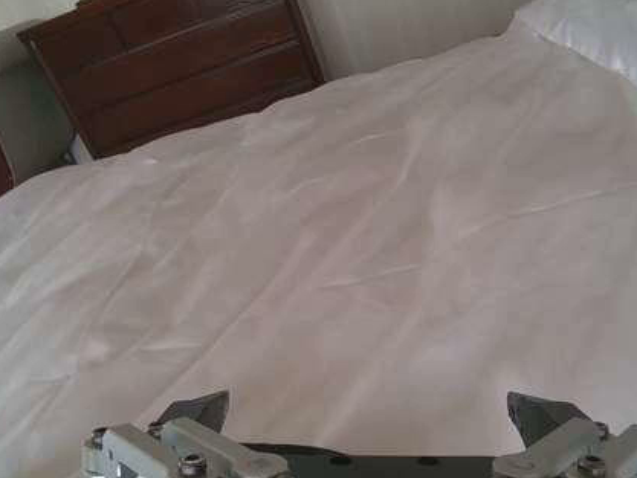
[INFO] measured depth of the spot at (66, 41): 2.583 m
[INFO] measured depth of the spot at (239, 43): 2.582 m
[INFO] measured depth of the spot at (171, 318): 0.613 m
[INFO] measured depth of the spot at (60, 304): 0.724 m
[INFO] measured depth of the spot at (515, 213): 0.541 m
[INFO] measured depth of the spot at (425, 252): 0.550 m
